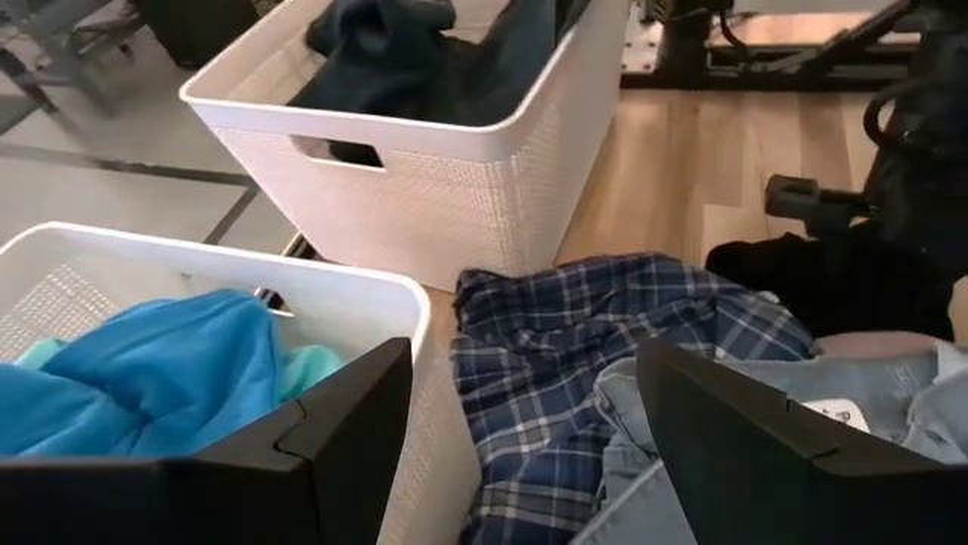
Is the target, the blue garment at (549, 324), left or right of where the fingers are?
right

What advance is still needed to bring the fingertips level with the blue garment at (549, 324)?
28.5 cm

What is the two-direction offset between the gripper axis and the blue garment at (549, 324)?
4.2 cm to the right, then 12.7 cm down

